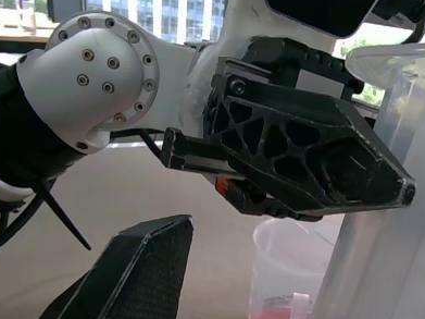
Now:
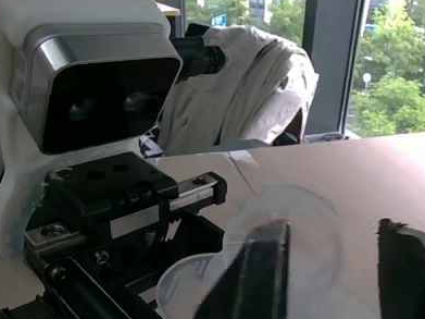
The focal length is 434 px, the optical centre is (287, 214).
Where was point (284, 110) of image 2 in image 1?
hidden
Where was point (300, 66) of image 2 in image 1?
hidden
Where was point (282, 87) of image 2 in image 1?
hidden
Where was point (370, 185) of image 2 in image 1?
hidden
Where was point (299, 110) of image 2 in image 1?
hidden
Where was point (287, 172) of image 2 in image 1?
hidden
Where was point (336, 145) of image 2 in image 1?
hidden
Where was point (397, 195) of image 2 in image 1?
hidden
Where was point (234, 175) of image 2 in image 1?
hidden
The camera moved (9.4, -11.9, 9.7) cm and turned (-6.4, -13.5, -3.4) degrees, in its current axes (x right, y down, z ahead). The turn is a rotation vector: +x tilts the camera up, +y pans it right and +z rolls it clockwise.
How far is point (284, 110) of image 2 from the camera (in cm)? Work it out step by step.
Match in image 1: hidden, so can't triangulate
Depth by eye: about 93.2 cm
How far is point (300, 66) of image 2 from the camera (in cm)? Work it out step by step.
Match in image 1: hidden, so can't triangulate
Depth by eye: about 93.4 cm
